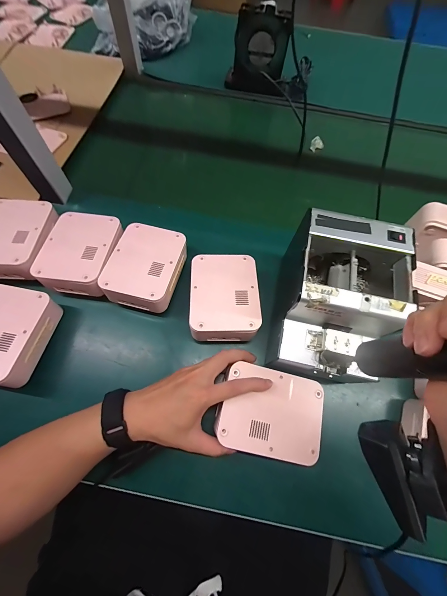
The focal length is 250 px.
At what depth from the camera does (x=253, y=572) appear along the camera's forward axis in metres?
0.38

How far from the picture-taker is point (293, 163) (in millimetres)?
577

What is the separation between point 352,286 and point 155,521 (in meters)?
0.44

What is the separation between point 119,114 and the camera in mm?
574

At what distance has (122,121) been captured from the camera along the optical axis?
541mm

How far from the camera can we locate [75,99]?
26.38 inches

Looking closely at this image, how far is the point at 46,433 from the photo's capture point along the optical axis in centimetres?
30.1

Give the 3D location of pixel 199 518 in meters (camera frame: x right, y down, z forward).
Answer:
(-0.037, 0.345, 0.399)

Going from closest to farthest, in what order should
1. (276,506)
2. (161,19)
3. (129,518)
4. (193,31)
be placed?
1. (276,506)
2. (129,518)
3. (161,19)
4. (193,31)

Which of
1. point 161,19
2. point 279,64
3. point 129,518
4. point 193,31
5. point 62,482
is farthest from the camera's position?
point 193,31

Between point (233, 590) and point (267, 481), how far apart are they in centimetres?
17.2

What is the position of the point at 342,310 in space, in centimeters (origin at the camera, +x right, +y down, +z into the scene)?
(12.5, 1.3, 26.9)

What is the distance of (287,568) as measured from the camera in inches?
14.97

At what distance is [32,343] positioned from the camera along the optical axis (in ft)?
1.12

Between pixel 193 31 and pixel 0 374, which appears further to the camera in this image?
pixel 193 31

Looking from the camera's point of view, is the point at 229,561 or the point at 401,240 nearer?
the point at 401,240

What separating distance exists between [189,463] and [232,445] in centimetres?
9.8

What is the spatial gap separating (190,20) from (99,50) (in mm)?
306

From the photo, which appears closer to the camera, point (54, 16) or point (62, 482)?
point (62, 482)

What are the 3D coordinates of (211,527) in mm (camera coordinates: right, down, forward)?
(-19, 357, 396)

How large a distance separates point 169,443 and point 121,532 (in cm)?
20.2

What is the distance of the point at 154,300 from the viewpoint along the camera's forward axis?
1.159 ft

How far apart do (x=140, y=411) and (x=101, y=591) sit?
256 millimetres
